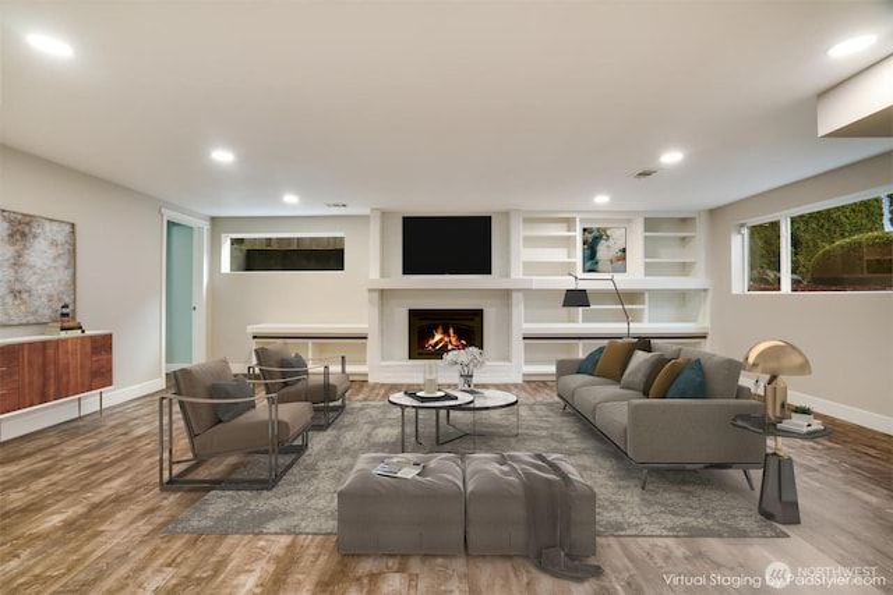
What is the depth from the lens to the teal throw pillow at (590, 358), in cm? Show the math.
Edge pixels: (601, 345), (590, 375)
Real size across the view: about 34.2 cm
Apparent size = sqrt((601 - 590)^2 + (375 - 345)^2) = 32 px
Focal length: about 470 px
Distance = focal length * real size / apparent size = 470 * 34.2 / 32 = 502.3 cm
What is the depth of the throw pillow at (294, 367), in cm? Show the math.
Edge pixels: (289, 354), (298, 382)
Real size across the view: about 29.9 cm
Apparent size = sqrt((298 - 289)^2 + (382 - 354)^2) = 29 px
Distance = focal length * real size / apparent size = 470 * 29.9 / 29 = 484.6 cm
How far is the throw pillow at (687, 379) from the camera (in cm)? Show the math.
Edge pixels: (666, 394), (707, 394)
Real size across the view: about 28.2 cm
Apparent size = 707 - 666 = 41 px
Distance = focal length * real size / apparent size = 470 * 28.2 / 41 = 323.3 cm
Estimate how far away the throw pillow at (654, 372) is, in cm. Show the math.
Edge pixels: (665, 354), (641, 391)
Real size across the view: about 38.1 cm
Apparent size = sqrt((665 - 641)^2 + (391 - 354)^2) = 44 px
Distance = focal length * real size / apparent size = 470 * 38.1 / 44 = 407.0 cm
